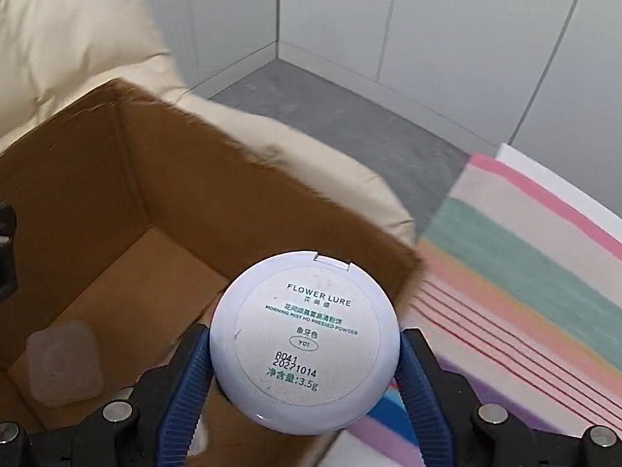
**Question:** Judging by depth from the camera, is the box at column 142, row 208 closer or farther than the round white powder compact?
**Answer:** Farther.

**Question:** which direction does the box at column 142, row 208 need to be dragged to reach the round white powder compact, right or left?
**Answer:** Right.

**Question:** When the round white powder compact is moved to the box at column 142, row 208, is the motion up or down in the image?
**Answer:** Up.

**Question:** Compared with 7.8 cm, is the round white powder compact narrower?
**Answer:** Yes.

